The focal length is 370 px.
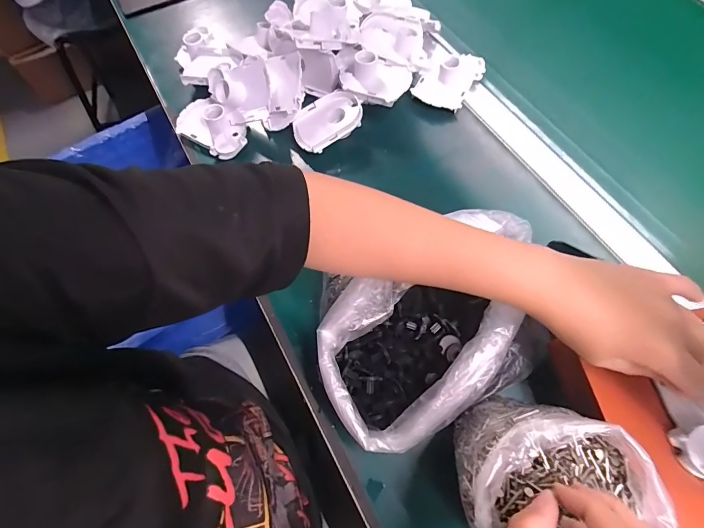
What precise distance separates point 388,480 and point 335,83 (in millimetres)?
448

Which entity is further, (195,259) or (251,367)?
(251,367)

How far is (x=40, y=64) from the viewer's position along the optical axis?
137.6 cm

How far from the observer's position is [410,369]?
1.078 ft

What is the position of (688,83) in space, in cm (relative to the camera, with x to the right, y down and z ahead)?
(133.3, -71.7, 148.1)

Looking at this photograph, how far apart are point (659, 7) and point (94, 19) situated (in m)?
1.793

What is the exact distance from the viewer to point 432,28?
1.733ft

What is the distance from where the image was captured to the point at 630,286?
0.237 metres

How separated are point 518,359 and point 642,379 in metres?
0.084

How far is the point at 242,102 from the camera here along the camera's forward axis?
1.489 feet

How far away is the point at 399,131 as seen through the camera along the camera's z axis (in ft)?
1.559

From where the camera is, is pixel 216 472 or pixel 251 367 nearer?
pixel 216 472

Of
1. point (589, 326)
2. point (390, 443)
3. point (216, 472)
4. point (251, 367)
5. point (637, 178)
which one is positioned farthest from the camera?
point (637, 178)

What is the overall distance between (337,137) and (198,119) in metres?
0.187

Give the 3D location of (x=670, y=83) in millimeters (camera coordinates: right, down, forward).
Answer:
(1280, -724, 1502)

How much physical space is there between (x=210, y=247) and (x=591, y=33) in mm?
1748

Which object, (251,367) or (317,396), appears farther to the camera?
(251,367)

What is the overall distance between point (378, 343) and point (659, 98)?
1.923m

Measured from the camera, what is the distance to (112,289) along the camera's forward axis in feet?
0.628

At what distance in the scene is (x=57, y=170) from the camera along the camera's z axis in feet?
0.610

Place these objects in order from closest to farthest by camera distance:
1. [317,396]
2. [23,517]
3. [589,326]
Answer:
[23,517] → [589,326] → [317,396]

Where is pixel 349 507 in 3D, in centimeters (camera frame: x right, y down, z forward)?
(-0.3, 34.2, 52.6)

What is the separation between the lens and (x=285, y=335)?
37.0cm
